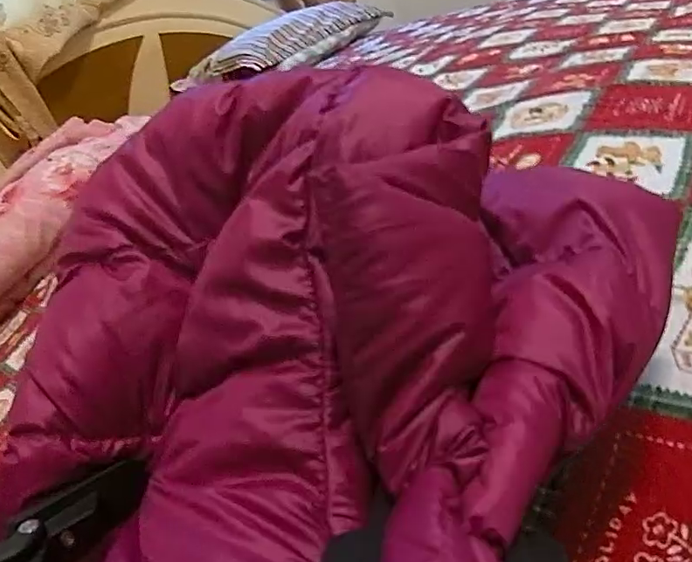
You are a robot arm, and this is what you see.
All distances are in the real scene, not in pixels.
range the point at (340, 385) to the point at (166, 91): 159.6 centimetres
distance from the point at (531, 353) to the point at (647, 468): 8.6 centimetres
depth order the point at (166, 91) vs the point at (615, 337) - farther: the point at (166, 91)
